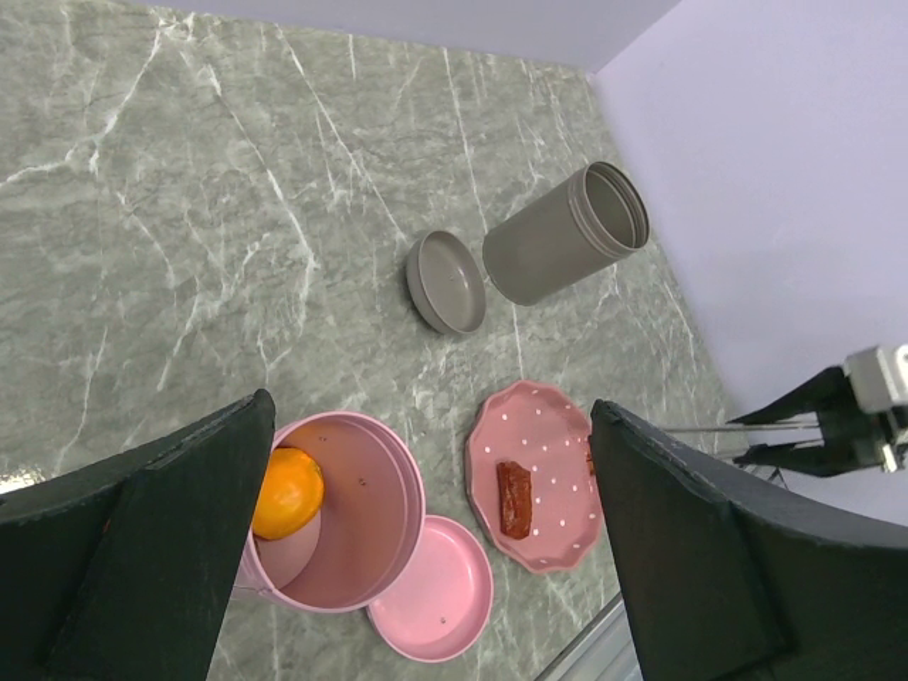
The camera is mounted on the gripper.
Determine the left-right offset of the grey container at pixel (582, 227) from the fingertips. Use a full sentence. For the fingers to line up with the grey container at pixel (582, 227), the hand should shift 12.9 cm right.
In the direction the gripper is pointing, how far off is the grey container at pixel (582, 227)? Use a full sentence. The forward offset of the grey container at pixel (582, 227) from the gripper's fingertips along the tool axis is 35.6 cm.
